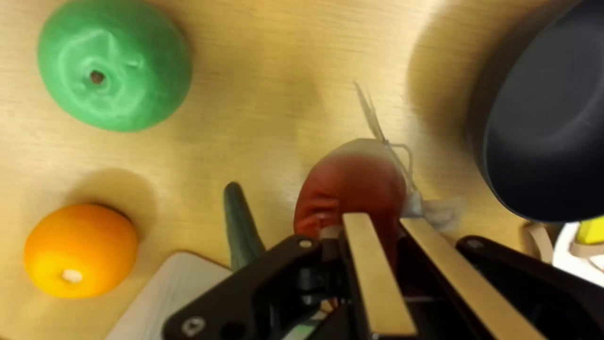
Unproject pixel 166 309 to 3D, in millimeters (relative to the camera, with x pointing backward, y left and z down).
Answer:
(-257, 102, 102)

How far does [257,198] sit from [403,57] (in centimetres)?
16.2

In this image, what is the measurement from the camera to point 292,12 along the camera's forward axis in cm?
23.1

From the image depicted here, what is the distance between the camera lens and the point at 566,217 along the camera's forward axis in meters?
0.261

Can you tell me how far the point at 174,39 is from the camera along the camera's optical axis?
199 millimetres

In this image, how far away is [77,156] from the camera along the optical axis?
26.6 cm

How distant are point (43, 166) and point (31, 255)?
69 millimetres

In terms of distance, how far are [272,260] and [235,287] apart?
1.6 centimetres

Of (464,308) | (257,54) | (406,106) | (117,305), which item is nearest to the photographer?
(464,308)

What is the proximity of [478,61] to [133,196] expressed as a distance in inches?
11.49

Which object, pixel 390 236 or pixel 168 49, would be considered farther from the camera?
pixel 168 49

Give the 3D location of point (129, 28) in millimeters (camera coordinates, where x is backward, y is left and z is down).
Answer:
(-174, 87, -72)

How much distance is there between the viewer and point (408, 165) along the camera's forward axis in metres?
0.298

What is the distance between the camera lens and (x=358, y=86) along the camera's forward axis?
10.25 inches

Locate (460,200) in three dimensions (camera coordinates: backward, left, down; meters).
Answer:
(-0.322, -0.146, 0.026)

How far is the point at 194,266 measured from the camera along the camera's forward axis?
0.307 meters

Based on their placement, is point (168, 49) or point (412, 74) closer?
point (168, 49)

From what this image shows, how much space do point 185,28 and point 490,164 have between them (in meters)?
0.245

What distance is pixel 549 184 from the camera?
0.932 ft

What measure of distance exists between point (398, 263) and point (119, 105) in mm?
157

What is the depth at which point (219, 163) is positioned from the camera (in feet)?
0.919

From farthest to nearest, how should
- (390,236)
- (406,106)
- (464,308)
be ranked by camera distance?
(406,106)
(390,236)
(464,308)

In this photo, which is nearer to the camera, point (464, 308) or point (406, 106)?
point (464, 308)
